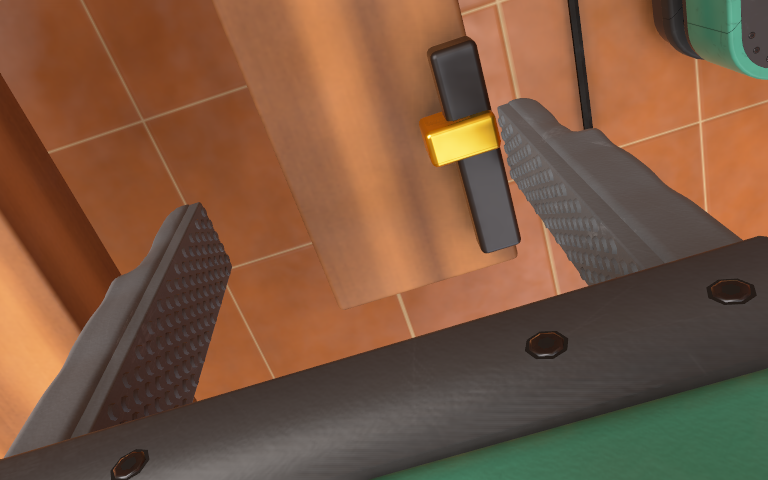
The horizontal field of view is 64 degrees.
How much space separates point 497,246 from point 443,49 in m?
0.07

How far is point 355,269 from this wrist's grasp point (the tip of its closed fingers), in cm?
4.6

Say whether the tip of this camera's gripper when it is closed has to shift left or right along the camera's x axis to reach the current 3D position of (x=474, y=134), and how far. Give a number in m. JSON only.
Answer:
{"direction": "right", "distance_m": 0.035}

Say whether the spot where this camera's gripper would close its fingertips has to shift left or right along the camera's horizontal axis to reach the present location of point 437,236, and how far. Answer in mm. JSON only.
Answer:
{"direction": "right", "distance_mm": 27}

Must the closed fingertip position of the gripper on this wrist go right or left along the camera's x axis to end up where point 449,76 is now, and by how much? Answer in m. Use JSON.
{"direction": "right", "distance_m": 0.027}

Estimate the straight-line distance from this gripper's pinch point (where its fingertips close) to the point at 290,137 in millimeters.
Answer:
32

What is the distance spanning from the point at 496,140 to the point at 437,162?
0.062 ft

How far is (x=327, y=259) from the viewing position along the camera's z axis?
0.22 metres

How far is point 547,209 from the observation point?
146mm

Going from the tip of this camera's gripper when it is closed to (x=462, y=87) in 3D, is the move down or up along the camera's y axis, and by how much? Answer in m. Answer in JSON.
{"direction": "up", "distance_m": 0.030}

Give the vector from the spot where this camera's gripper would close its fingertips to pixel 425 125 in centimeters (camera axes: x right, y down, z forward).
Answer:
(2.1, -2.0, 0.4)

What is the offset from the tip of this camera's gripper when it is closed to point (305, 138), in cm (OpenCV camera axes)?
(-1.8, -1.8, 1.4)

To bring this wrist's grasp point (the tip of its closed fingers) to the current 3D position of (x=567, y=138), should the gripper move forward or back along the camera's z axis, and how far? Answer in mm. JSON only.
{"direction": "back", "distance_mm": 45}

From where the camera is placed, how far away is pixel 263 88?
191mm

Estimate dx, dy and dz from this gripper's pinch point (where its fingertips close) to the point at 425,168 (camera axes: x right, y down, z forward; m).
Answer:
(0.022, -0.009, 0.022)

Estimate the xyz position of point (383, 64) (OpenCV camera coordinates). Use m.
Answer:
(0.000, -0.055, 0.190)

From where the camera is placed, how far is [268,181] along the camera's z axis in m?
1.06

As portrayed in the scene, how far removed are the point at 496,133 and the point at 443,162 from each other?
18mm

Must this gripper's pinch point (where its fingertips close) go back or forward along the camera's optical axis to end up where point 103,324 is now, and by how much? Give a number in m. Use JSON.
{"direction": "back", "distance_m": 0.055}

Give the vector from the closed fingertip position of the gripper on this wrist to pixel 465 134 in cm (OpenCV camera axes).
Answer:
(3.2, -1.6, -0.2)
